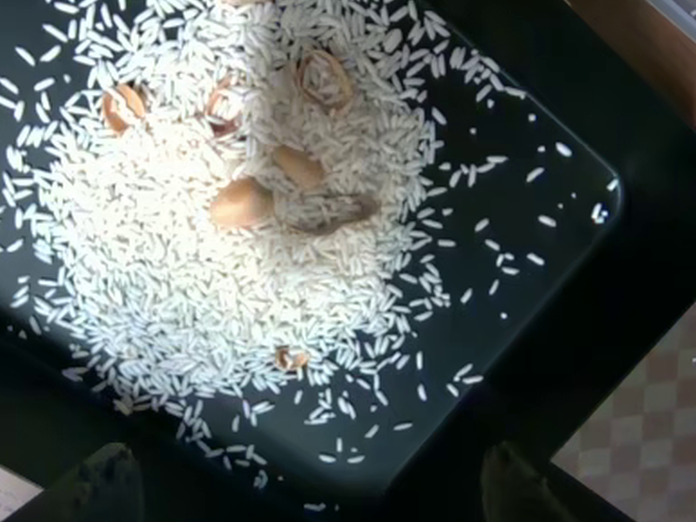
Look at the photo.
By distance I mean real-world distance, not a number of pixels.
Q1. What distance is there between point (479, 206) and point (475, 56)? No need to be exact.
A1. ~2 inches

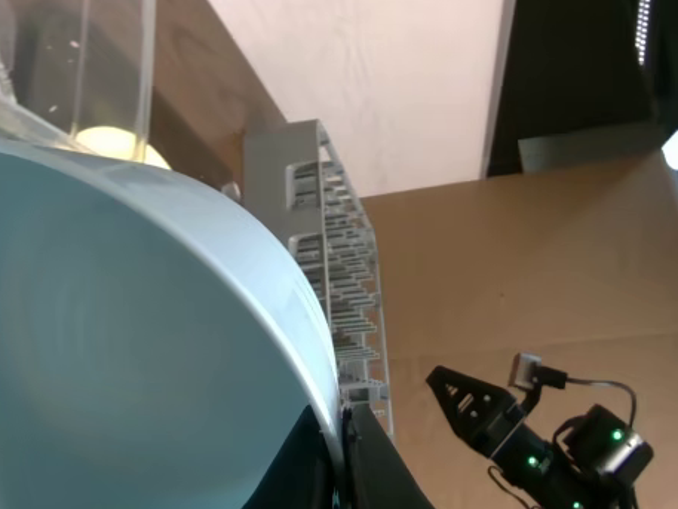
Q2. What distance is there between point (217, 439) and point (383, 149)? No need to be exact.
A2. ~35 inches

